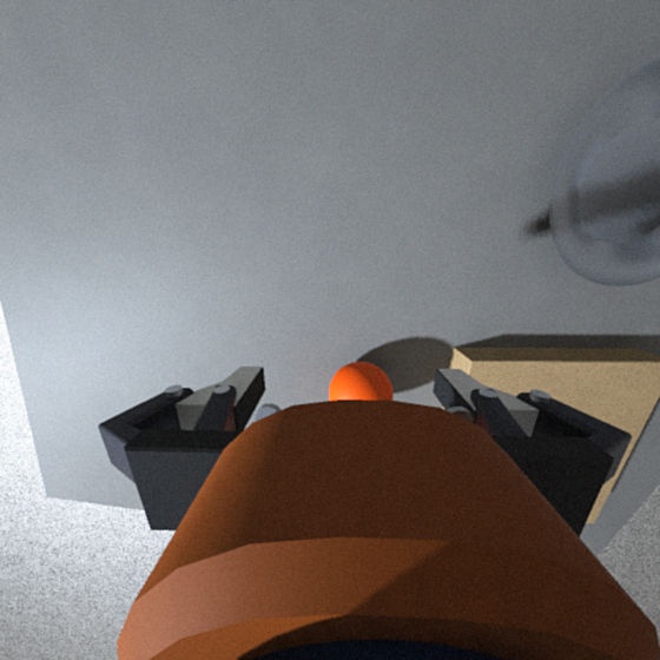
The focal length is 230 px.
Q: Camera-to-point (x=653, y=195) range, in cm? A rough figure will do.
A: About 18cm.
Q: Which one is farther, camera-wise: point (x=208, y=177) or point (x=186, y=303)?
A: Point (x=186, y=303).
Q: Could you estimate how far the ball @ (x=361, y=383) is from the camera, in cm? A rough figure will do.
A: About 19cm.
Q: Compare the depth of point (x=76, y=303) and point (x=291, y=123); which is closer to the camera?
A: Point (x=291, y=123).
